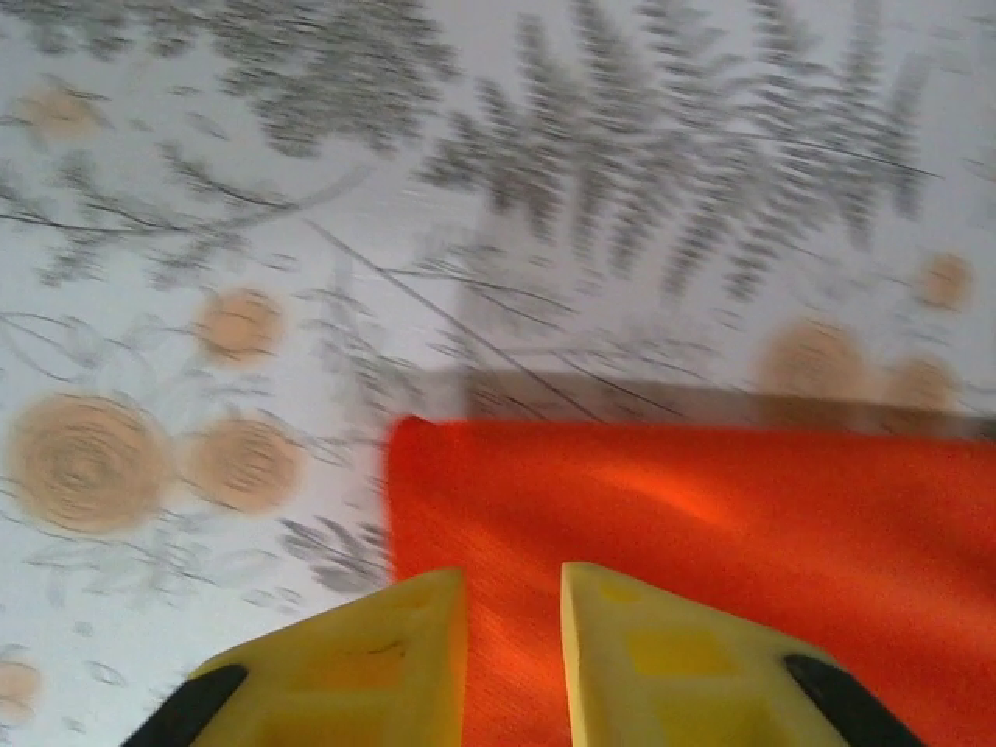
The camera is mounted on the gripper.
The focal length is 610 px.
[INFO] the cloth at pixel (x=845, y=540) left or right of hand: Right
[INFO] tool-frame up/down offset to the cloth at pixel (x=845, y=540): 2.2 inches down
